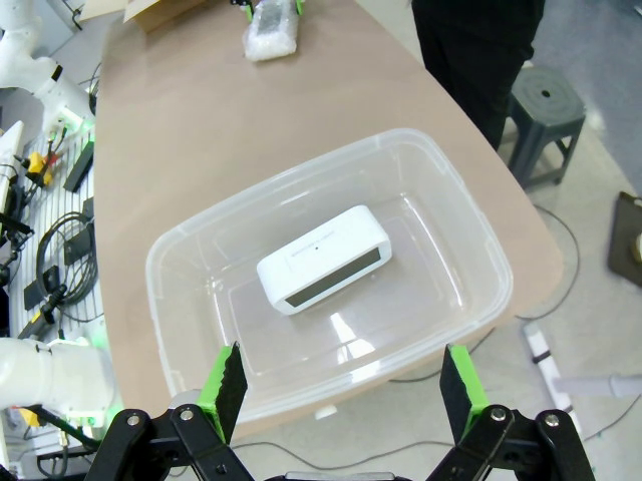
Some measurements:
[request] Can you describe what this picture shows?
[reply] A gripper with black and green fingers is held over a brown-covered table, with a clear plastic container in front of it and robot arms, cables and a grey stool around the table.
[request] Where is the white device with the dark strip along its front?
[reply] It is inside the clear plastic bin on the table.
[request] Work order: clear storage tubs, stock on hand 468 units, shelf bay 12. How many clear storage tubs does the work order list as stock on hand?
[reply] 468 units
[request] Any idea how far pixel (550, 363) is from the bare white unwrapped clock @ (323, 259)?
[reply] 1122 mm
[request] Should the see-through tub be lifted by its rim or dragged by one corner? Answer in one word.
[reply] Rim
